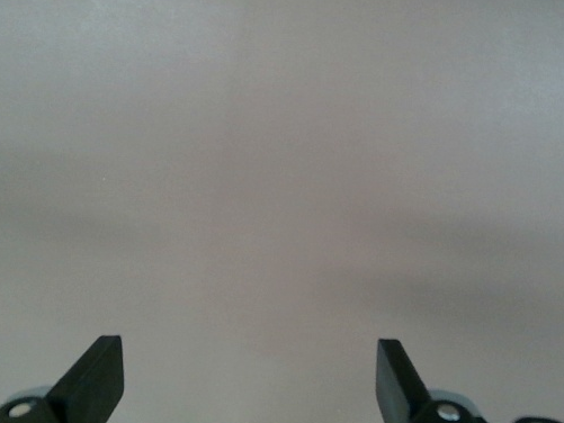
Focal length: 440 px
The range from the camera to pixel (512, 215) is 51.6 cm.
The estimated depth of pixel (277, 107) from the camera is 50.0 cm.
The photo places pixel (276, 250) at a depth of 54.5 cm.
